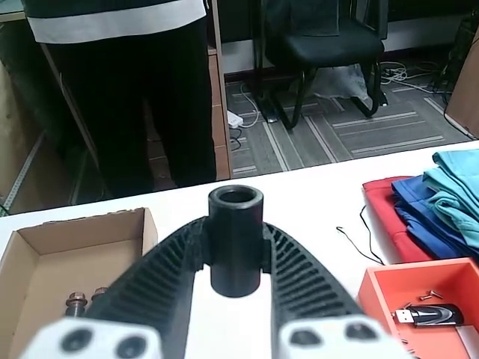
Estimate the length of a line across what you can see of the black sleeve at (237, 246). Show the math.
Real size ~ 4.8 cm
Edges: (237, 185), (237, 298)
Size in the image = 298 - 185 = 113 px
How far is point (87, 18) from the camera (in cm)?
63.7
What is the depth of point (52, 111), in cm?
152.1
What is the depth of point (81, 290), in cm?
37.2
